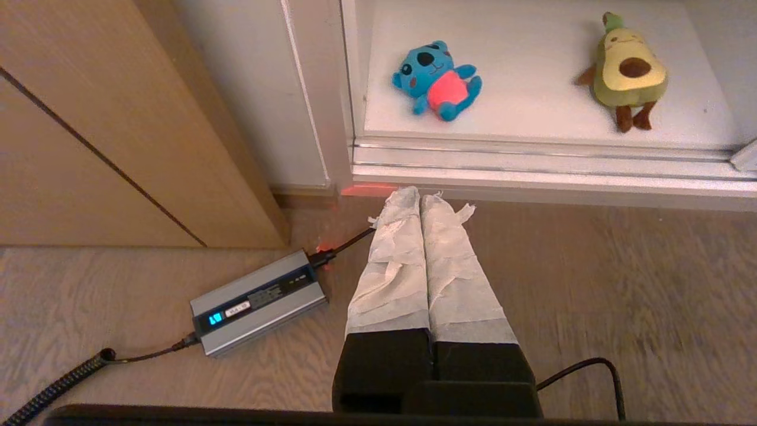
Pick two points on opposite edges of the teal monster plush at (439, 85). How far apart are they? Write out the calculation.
Physical size: about 15.6 cm
Edge pixels: (405, 58), (466, 107)
Apparent size = sqrt((466 - 405)^2 + (107 - 58)^2) = 78 px
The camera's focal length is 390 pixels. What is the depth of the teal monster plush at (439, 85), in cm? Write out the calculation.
Distance = focal length * physical size / apparent size = 390 * 15.6 / 78 = 78.0 cm
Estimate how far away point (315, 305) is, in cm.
68.2
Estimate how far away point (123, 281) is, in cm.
72.9
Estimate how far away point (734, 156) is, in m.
0.741
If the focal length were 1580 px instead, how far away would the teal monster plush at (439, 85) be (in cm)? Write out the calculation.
Distance = focal length * physical size / apparent size = 1580 * 15.6 / 78 = 316.0 cm
